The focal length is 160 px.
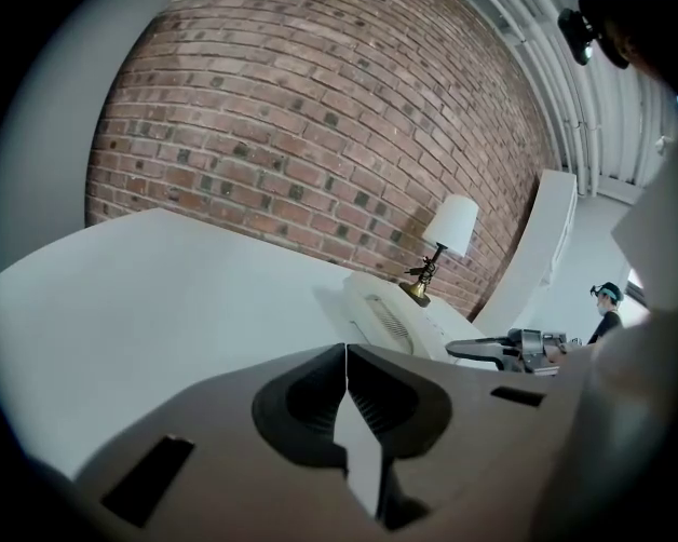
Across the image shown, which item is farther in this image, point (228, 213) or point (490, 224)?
point (490, 224)

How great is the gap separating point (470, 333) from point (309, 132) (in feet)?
2.70

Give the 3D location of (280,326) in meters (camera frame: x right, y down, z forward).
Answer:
(-0.084, 0.080, 0.220)

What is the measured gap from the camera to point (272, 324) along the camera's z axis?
0.22m

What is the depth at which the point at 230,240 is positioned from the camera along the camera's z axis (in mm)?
371

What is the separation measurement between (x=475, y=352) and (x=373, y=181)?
485 mm

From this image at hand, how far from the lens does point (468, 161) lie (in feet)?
1.56

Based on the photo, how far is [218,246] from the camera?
0.32m

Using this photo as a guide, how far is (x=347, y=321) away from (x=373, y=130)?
0.52m

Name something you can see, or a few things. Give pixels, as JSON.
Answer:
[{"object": "phone", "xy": [389, 322]}]

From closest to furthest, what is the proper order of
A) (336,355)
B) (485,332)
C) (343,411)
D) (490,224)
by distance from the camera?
(336,355) → (343,411) → (490,224) → (485,332)

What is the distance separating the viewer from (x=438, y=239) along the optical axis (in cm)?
42.9

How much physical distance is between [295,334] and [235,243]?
0.975 ft

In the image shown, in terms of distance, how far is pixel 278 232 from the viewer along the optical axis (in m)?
0.46

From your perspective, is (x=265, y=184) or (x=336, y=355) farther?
(x=265, y=184)

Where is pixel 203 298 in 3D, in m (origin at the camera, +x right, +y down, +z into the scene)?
(-0.190, 0.040, 0.190)

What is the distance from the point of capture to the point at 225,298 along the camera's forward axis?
0.21 metres

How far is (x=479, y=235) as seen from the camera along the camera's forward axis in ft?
2.19
